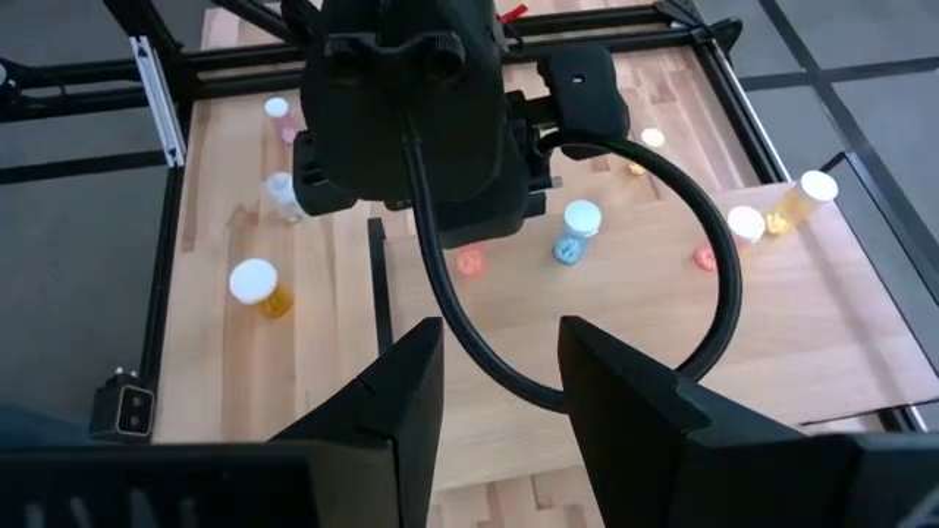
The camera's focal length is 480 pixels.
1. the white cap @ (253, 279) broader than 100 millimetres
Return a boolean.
False
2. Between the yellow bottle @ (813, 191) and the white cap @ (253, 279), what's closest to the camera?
The yellow bottle
